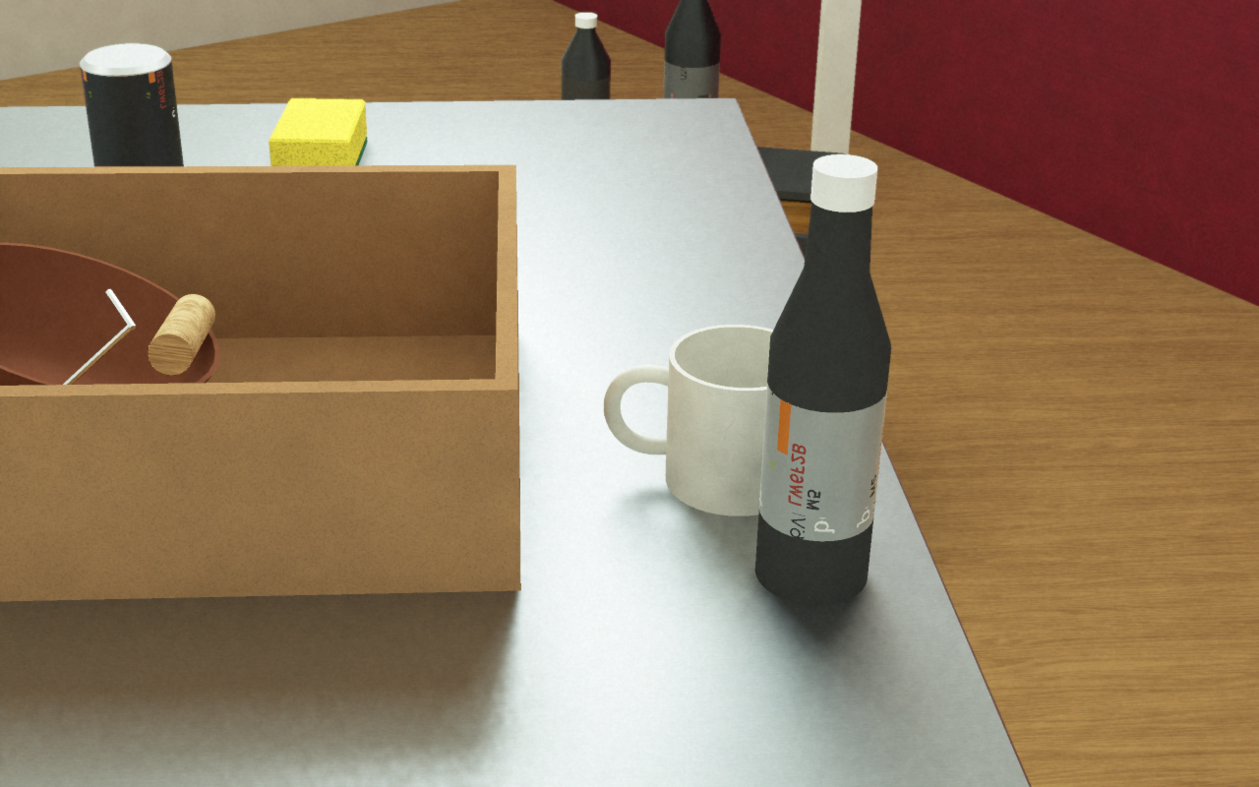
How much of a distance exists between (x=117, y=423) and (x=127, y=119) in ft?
1.629

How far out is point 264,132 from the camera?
147.9cm

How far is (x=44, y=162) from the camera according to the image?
140.7 centimetres

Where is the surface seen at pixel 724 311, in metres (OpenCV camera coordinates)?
(0.066, -0.057, 1.187)

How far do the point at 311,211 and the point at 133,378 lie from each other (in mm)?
163

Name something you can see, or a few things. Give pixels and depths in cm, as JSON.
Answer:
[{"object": "sponge", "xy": [320, 133], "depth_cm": 137.2}, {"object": "cylinder", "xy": [181, 334], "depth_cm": 92.9}]

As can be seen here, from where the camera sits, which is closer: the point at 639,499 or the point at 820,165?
the point at 820,165

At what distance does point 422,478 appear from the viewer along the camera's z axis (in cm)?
85.5

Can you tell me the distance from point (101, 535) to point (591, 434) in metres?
0.303

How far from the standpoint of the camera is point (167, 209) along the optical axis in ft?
3.558

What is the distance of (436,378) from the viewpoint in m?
1.088

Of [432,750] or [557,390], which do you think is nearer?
[432,750]

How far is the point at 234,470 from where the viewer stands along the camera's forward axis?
0.847 metres

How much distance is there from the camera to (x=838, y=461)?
33.21 inches

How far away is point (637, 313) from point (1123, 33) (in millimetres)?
2578

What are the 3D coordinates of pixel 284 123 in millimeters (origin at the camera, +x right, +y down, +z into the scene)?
(-281, -220, 1391)

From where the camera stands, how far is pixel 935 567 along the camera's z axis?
36.18 inches

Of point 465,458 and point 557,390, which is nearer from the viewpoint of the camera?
point 465,458
